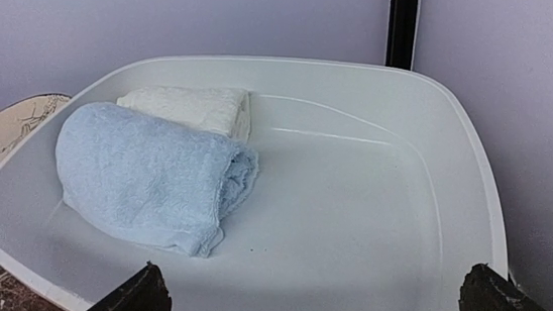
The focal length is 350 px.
Input: The light blue towel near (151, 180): left or right of the hand?
A) left B) right
Output: A
Input: Along the tool's pointing axis, how far past the tip is the light blue towel?
A) 59.6cm B) 27.2cm C) 12.4cm D) 130.3cm
Output: C
